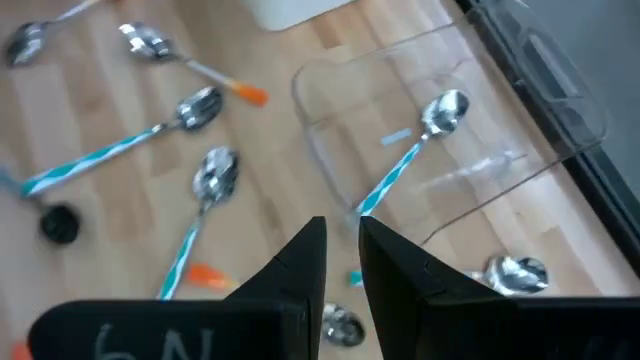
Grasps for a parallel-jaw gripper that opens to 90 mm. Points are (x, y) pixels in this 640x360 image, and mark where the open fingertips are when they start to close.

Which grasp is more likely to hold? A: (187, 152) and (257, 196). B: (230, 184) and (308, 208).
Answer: A

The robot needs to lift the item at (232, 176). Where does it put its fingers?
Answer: [[191, 169], [246, 186]]

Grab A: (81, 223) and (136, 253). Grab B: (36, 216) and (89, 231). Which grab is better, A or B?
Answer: B

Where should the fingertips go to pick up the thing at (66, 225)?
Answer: [[48, 254], [76, 196]]

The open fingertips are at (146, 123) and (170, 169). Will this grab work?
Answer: No

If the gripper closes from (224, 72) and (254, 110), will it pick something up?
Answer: No

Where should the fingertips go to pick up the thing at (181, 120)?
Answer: [[188, 94], [219, 126]]

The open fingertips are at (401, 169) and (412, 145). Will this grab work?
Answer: No

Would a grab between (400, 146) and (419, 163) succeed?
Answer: Yes

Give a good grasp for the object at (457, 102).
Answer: [[397, 147], [421, 164]]

